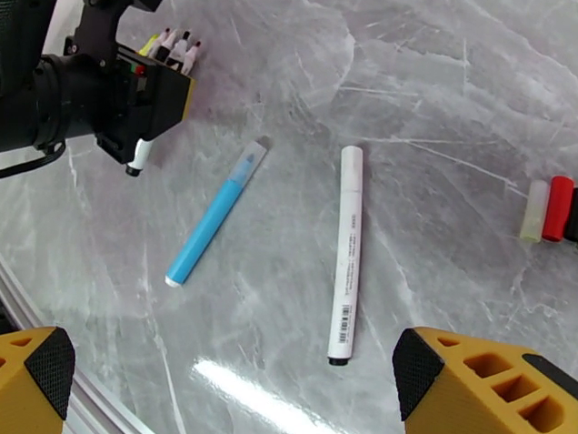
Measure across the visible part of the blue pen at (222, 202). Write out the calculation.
True size ≈ 13.2 cm
Endpoints: (170, 285), (260, 144)
Apparent size = √((260 - 170)² + (285 - 144)²) = 167 px
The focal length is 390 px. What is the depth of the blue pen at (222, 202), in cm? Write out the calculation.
Depth = focal length · true size / apparent size = 390 · 13.2 / 167 = 30.8 cm
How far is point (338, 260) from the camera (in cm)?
23.4
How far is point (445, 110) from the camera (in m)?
0.235
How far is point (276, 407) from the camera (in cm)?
22.9
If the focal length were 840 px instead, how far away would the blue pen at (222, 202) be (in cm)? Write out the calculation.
Depth = focal length · true size / apparent size = 840 · 13.2 / 167 = 66.4 cm
